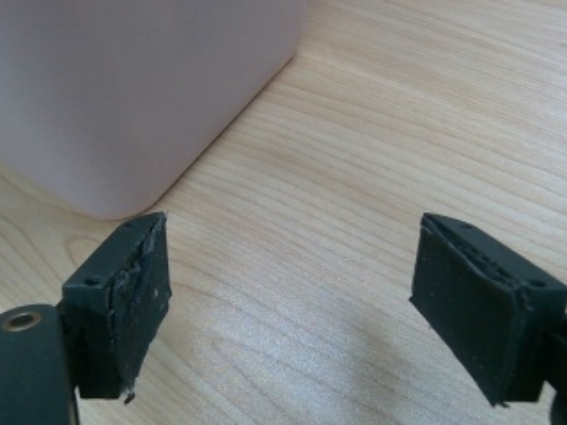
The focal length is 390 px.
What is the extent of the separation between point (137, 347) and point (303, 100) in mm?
141

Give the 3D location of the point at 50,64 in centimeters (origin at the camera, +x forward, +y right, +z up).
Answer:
(9.0, -5.7, 3.6)

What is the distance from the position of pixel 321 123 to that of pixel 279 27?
0.046 m

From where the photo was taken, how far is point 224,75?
0.148 meters

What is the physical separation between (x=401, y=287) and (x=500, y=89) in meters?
0.121

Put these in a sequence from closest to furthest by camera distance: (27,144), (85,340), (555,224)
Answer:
(85,340) < (27,144) < (555,224)

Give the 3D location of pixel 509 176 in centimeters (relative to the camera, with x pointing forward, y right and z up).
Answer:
(16.2, 9.2, 1.5)

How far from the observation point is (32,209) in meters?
0.145

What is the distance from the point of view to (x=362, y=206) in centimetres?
15.2

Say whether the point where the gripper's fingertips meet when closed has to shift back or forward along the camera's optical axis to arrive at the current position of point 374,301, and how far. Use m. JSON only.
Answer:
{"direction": "forward", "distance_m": 0.019}

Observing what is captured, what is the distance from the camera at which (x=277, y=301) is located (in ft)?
0.426

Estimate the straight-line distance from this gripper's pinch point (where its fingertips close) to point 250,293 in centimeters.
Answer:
3.1

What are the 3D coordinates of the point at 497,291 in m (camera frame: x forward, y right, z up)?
(0.070, 0.038, -0.014)

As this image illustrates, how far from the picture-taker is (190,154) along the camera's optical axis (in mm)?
152

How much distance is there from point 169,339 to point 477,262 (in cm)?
9.2

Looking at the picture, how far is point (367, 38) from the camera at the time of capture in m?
0.213

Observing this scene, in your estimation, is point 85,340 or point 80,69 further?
point 80,69

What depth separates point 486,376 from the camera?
7.5cm

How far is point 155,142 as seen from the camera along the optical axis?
0.426ft

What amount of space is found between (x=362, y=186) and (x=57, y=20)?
0.116m

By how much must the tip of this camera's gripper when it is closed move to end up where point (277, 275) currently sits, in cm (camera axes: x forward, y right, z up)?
(2.3, -0.4, -1.6)

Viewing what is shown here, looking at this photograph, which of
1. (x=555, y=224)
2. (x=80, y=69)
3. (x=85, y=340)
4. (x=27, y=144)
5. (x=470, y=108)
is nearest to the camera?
(x=85, y=340)

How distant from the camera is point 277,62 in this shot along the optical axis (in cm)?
18.3

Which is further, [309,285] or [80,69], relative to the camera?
[309,285]

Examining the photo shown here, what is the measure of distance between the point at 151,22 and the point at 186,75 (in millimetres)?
26

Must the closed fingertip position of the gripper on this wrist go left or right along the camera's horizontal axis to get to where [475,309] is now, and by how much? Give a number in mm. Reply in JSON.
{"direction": "right", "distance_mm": 36}

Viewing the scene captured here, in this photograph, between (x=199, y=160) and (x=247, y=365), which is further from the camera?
(x=199, y=160)
